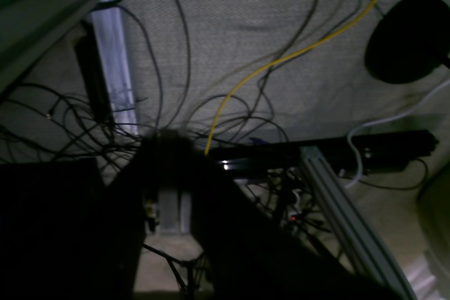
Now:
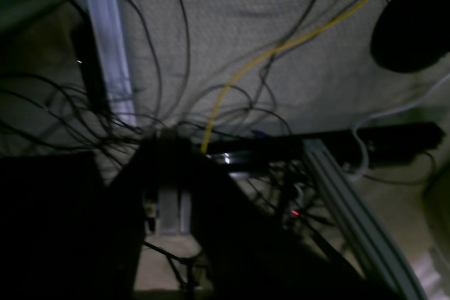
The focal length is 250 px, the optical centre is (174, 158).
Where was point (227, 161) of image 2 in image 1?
[226, 167]
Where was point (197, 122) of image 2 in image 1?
[197, 130]
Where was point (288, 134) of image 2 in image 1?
[285, 141]
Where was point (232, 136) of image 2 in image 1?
[231, 143]
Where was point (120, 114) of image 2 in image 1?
[122, 124]
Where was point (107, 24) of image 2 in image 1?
[110, 37]
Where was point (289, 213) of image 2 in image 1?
[287, 218]
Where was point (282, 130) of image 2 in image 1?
[279, 138]
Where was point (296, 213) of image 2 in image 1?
[293, 218]
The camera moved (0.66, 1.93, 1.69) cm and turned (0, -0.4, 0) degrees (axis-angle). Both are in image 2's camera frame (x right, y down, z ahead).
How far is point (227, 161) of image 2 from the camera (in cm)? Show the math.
Match in image 1: (226, 167)
Lens distortion: small
Corrected for the turn = (226, 167) rotated by (0, 0.4, 0) degrees = (228, 167)
Parallax in y = 167 - 161 = 6 px, too small to triangulate
Depth by eye ≈ 71.9 cm
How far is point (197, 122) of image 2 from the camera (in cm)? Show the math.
Match in image 1: (197, 130)
Lens distortion: small
Corrected for the turn = (197, 130) rotated by (0, 0.4, 0) degrees = (199, 130)
Parallax in y = 130 - 122 = 8 px, too small to triangulate
Depth by eye ≈ 70.8 cm
